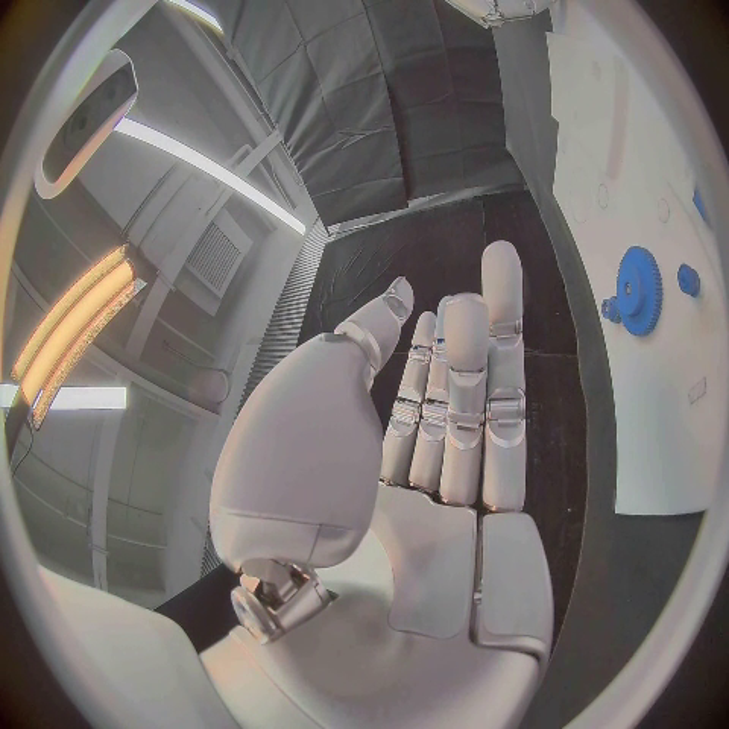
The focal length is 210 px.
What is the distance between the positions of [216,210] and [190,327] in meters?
0.820

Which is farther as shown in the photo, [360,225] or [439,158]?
[360,225]

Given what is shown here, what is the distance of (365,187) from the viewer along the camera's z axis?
3.526 feet

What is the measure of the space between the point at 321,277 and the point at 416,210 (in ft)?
2.253

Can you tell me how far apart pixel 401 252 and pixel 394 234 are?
6.20 inches

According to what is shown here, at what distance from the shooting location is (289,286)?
1.458m

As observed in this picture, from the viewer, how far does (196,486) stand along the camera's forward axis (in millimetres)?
1204

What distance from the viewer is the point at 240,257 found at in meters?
1.670

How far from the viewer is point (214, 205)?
1249mm

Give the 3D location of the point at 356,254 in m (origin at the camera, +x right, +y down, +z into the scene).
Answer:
(-0.074, -0.541, 1.187)

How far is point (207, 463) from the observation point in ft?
4.174

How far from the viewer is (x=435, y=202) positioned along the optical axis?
102.3 centimetres

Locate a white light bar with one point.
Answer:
(213, 170)

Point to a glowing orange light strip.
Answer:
(69, 327)

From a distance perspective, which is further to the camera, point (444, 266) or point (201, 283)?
point (201, 283)

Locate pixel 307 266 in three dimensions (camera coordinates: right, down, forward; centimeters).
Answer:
(-45.2, -58.9, 143.1)

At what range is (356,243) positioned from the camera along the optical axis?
1228mm

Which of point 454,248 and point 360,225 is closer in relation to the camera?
point 454,248

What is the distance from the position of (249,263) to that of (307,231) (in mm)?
616
